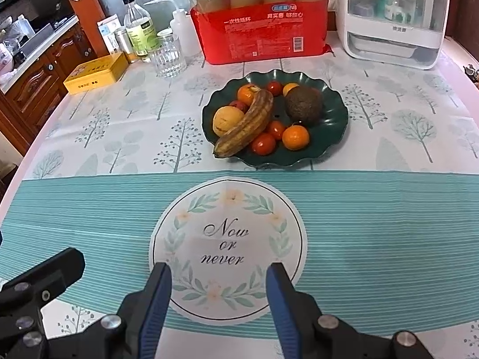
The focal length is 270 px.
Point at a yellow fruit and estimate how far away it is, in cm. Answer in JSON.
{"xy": [225, 120], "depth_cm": 39.2}
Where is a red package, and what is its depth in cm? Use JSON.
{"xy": [253, 35], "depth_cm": 50.0}
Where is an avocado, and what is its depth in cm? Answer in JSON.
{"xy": [303, 105], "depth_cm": 37.3}
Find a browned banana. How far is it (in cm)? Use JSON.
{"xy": [246, 124], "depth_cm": 36.7}
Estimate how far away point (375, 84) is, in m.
0.451
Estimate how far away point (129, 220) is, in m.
0.391
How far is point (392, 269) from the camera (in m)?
0.272
